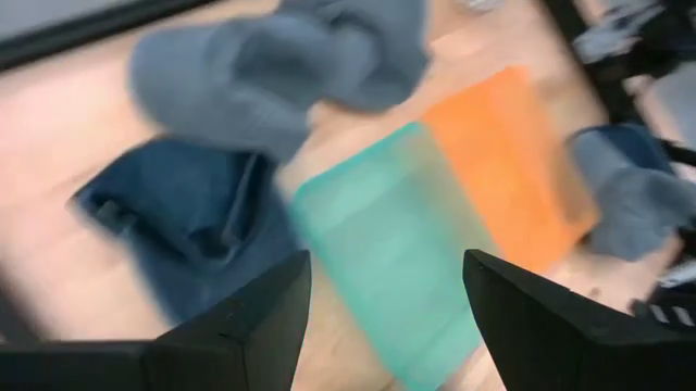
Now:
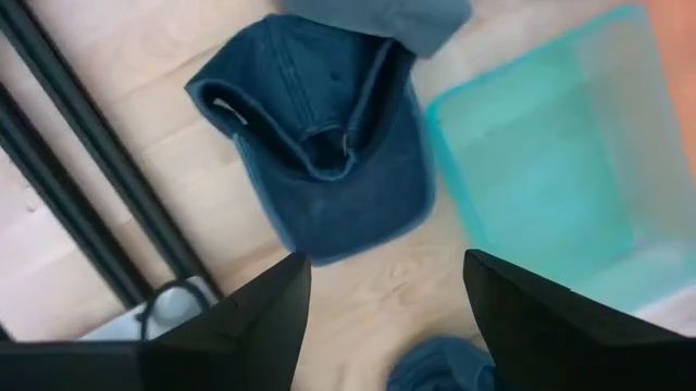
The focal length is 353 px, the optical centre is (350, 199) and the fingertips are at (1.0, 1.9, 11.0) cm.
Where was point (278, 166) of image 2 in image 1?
[166, 260]
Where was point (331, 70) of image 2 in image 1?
[210, 177]
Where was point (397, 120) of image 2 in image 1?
[270, 211]
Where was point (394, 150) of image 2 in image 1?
[270, 235]
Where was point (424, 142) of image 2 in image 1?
[294, 228]
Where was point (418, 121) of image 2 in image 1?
[286, 212]
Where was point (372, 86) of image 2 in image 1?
[246, 186]
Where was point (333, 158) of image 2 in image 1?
[217, 247]
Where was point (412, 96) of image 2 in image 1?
[279, 191]
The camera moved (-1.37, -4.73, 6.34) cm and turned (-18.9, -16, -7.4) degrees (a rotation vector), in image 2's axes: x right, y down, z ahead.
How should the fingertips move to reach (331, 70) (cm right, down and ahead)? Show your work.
In image 1: (210, 177)
Lens distortion: small
Corrected for the turn = (210, 177) rotated by (18.9, 16, 7.4) degrees = (321, 46)
Disparity in y = 46 − 70 = -24 px
Pixels from centre = 46 − 199 = -153 px
Depth = (focal length × move down − pixels from centre × move ahead) / disparity = (353 × (-4.73) − (-153) × 6.34) / (-24) = (-1669.69 − (-970.02)) / (-24) = -699.67 / (-24) = 29.2 cm
Right of the camera = (x − centre x) × depth / focal length = (331 − 350) × 29.2 / 353 = -1.6 cm
Down from the camera = (y − centre y) × depth / focal length = (70 − 199) × 29.2 / 353 = -10.7 cm
From the fingertips = (right, down, depth) − fingertips = (-1.6, -10.7, 29.2) − (1.0, 1.9, 11.0) = (-2.6, -12.6, 18.2) cm
Would closing now pinch that exact spot? no
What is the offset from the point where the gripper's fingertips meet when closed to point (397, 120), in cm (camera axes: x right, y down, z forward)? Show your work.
In image 1: (270, 211)
Lens distortion: small
Corrected for the turn = (270, 211) rotated by (18.9, 16, 7.4) degrees = (376, 88)
Disparity in y = 88 − 120 = -32 px
Pixels from centre = 88 − 199 = -111 px
Depth = (focal length × move down − pixels from centre × move ahead) / disparity = (353 × (-4.73) − (-111) × 6.34) / (-32) = (-1669.69 − (-703.74)) / (-32) = -965.95 / (-32) = 30.2 cm
Right of the camera = (x − centre x) × depth / focal length = (397 − 350) × 30.2 / 353 = 4.0 cm
Down from the camera = (y − centre y) × depth / focal length = (120 − 199) × 30.2 / 353 = -6.8 cm
From the fingertips = (right, down, depth) − fingertips = (4.0, -6.8, 30.2) − (1.0, 1.9, 11.0) = (3.0, -8.7, 19.2) cm
Would closing now pinch that exact spot? no
